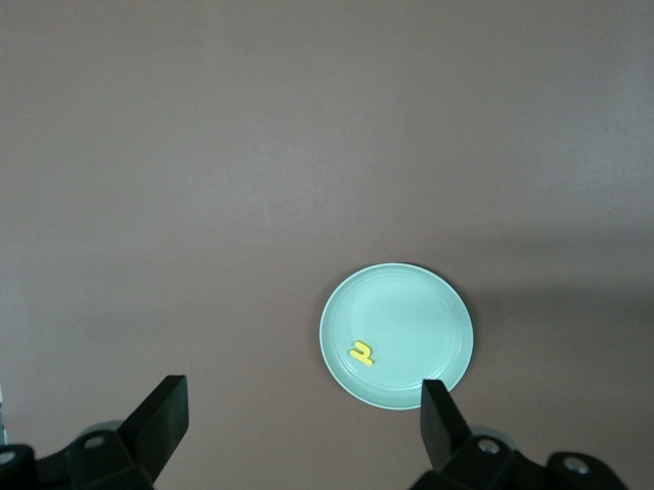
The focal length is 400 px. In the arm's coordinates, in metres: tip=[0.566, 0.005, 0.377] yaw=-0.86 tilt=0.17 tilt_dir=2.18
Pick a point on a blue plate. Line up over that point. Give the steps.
Blue plate: at (395, 326)
Going straight down, the gripper lands at: (369, 275)
Gap right in the image: about 0.034 m
Gap up in the image: about -0.070 m
Image right, in the arm's axes = (cos(yaw), sin(yaw)) = (cos(-0.86), sin(-0.86)) = (0.652, -0.758)
Image up, in the arm's axes = (-sin(yaw), cos(yaw)) = (0.758, 0.652)
Move = gap right * image right + gap up * image up = 0.034 * (0.652, -0.758) + (-0.070) * (0.758, 0.652) = (-0.031, -0.071) m
Goal = tip + move = (0.566, 0.005) + (-0.031, -0.071) = (0.535, -0.066) m
Distance to move = sqrt((-0.031)^2 + (-0.071)^2) = 0.077 m
Already lined up (within 0.02 m)? 0.077 >= 0.02, so no
